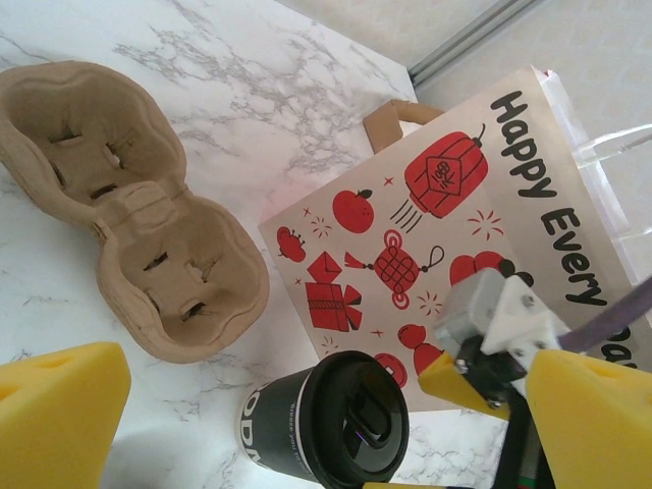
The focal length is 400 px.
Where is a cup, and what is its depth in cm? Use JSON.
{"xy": [327, 425], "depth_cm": 23.8}
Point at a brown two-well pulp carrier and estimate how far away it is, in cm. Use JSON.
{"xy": [92, 148], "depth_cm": 29.3}
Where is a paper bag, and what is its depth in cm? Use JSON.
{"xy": [481, 191], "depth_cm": 25.9}
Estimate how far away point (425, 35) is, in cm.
73.6
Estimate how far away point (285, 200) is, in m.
0.44
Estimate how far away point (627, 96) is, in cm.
59.8
